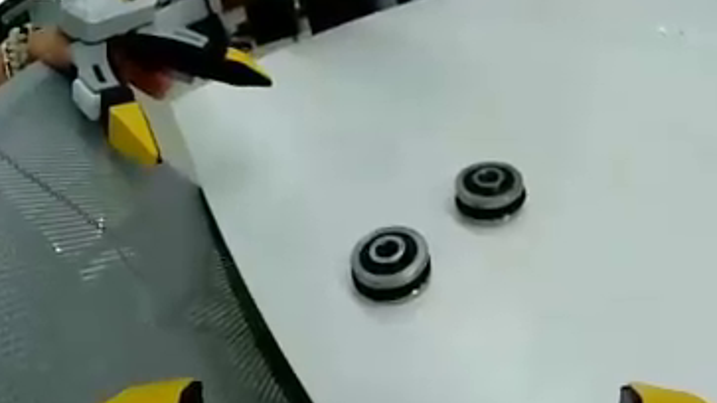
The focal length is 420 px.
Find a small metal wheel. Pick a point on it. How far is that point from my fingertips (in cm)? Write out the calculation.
Where the fingertips would meet: pixel (424, 369), depth ≈ 12.5 cm
Small metal wheel: pixel (392, 269), depth ≈ 20.8 cm
Forward = object depth − fingertip depth = 20.8 − 12.5 = 8.3 cm
Right of the fingertips ≈ -1.4 cm
Down from the fingertips ≈ -1.6 cm
Distance = √(forward² + right² + down²) = √(8.3² + (-1.4)² + (-1.6)²) = 8.6 cm
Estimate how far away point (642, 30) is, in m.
0.471
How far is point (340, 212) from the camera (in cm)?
27.7
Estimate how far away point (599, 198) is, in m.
0.246
